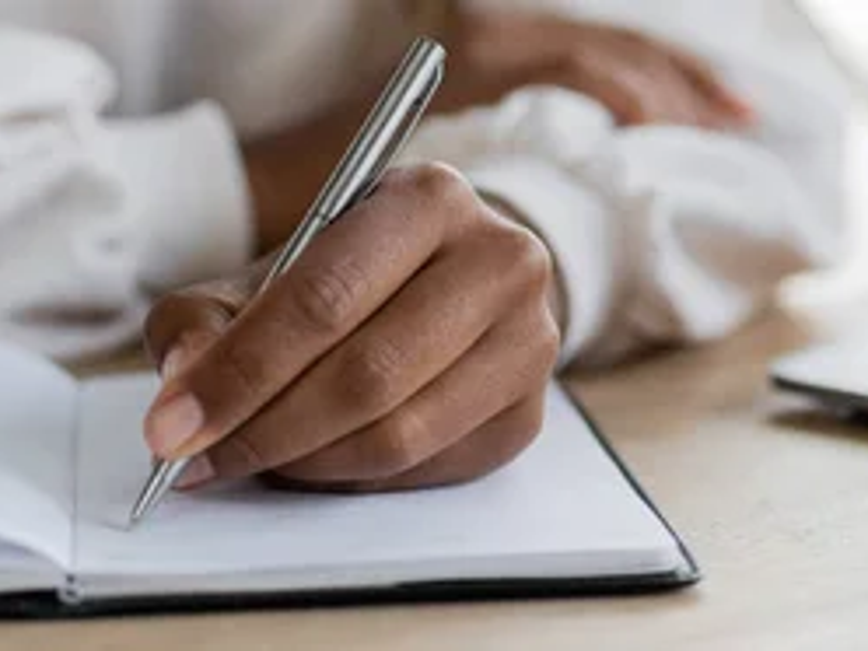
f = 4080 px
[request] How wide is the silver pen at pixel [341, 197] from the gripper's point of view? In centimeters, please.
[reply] 0.8
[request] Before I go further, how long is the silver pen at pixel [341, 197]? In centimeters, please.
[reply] 13.3
